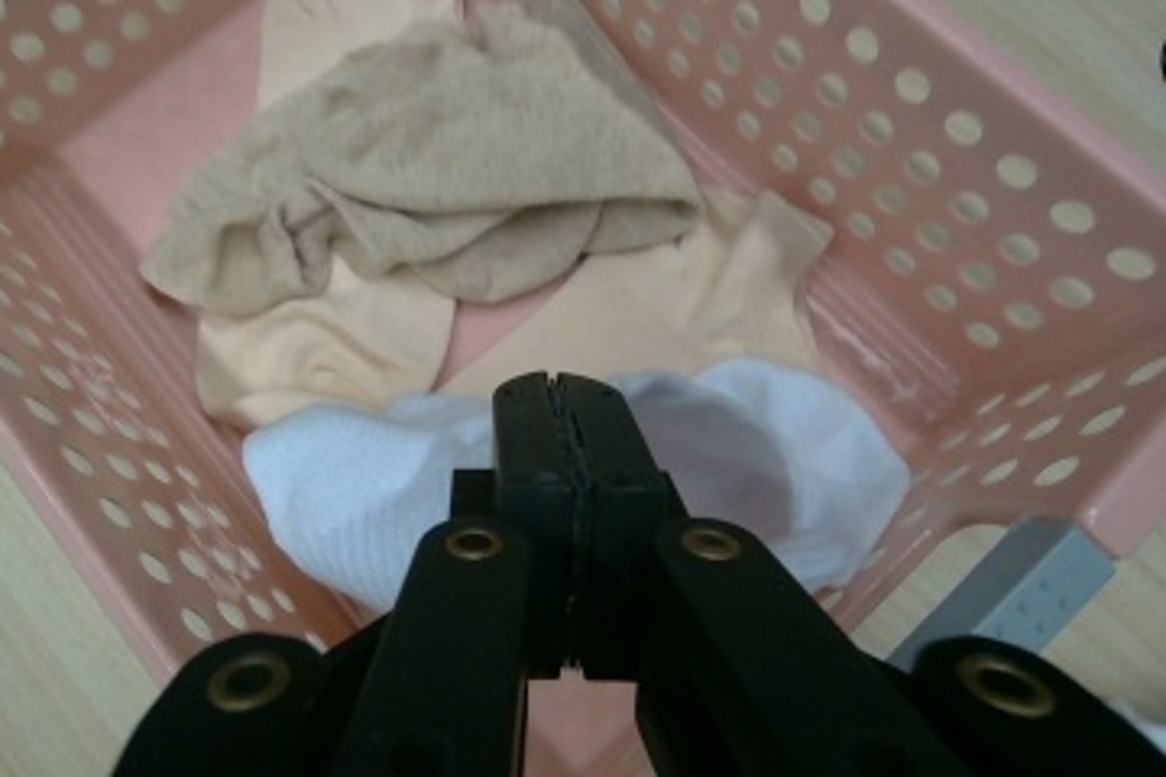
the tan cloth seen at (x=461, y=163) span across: 3 inches.
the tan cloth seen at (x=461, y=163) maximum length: 6 inches.
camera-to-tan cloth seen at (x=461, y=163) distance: 8 inches.
